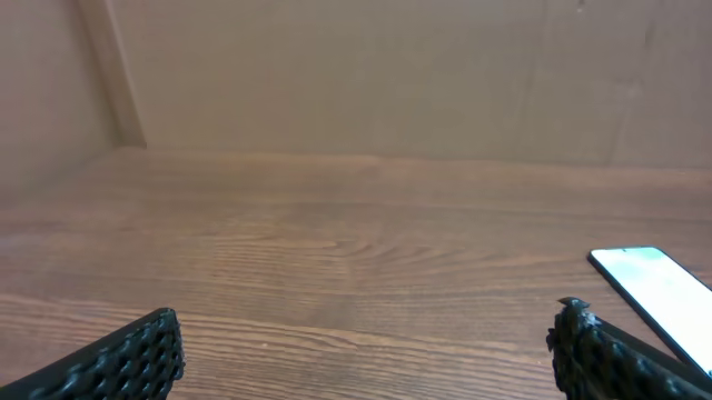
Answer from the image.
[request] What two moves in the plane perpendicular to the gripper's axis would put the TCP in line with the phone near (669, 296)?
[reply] 27.8cm right, then 14.3cm down
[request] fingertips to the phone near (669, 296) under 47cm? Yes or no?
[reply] yes
